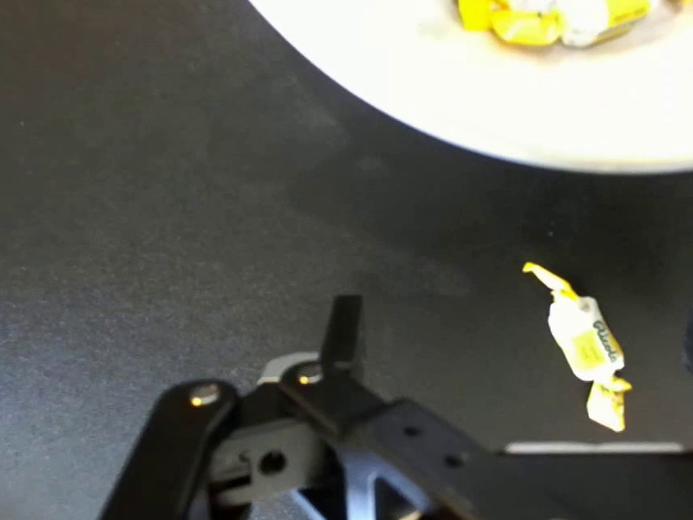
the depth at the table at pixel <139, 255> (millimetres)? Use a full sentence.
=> The camera depth at the table at pixel <139, 255> is 203 millimeters.
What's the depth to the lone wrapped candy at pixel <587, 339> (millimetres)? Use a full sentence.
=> The estimated depth of the lone wrapped candy at pixel <587, 339> from the camera is 163 millimeters.
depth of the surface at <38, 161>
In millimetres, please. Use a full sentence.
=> From the look of it, the surface at <38, 161> is 203 millimeters from the camera.
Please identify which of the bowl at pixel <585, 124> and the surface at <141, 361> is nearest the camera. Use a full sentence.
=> In this photo, of the bowl at pixel <585, 124> and the surface at <141, 361>, the one closer to the camera is the bowl at pixel <585, 124>.
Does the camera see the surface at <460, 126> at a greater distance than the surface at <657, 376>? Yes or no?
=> no
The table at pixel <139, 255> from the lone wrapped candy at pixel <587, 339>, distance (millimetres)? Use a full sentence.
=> The 3D distance between the table at pixel <139, 255> and the lone wrapped candy at pixel <587, 339> comes to 143 millimeters.
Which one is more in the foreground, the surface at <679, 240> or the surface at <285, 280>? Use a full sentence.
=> Checking the surface at <679, 240> against the surface at <285, 280>, the one with less depth is the surface at <679, 240>.
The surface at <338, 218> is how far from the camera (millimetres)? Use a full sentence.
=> Along the camera's viewing axis, the surface at <338, 218> is 186 millimeters out.
